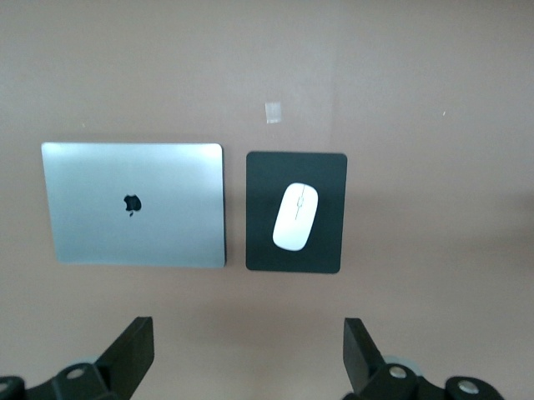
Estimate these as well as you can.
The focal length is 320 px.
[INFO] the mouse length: 115 mm
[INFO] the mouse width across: 59 mm
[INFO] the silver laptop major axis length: 306 mm
